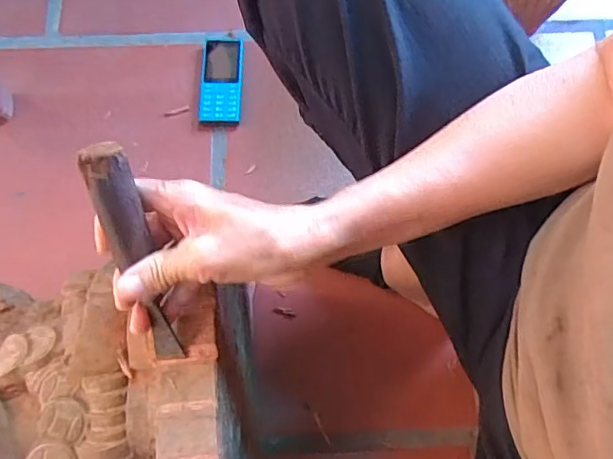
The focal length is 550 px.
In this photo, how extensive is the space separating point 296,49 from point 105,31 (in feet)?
1.695

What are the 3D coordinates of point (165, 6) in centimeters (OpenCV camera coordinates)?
(-20.0, -31.6, 77.5)

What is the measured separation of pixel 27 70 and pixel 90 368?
0.506m

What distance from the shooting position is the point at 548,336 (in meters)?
0.289

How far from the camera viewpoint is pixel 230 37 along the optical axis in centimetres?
74.2

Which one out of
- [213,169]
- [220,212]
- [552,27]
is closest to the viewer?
[220,212]

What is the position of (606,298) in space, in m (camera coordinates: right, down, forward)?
(0.128, 0.029, 0.233)

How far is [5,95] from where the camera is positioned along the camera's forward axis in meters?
0.681

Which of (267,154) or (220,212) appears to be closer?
(220,212)

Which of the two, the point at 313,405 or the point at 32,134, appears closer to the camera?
the point at 313,405

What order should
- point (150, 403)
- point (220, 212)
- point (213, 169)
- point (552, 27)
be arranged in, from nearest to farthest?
point (220, 212), point (150, 403), point (213, 169), point (552, 27)

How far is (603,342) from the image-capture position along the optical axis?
0.224 meters

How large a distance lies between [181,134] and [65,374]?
0.379m

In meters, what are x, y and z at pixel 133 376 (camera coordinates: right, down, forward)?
(-0.121, 0.103, 0.384)

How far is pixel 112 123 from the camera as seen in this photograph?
0.697 metres

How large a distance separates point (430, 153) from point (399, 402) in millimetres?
336

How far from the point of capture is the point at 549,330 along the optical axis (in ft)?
0.952

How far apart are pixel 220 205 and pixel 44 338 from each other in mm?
187

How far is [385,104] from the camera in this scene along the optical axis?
357 millimetres

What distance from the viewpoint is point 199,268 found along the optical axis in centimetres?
31.3

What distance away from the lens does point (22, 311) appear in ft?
1.488

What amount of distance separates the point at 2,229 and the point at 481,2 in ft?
1.953

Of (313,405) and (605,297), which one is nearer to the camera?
(605,297)
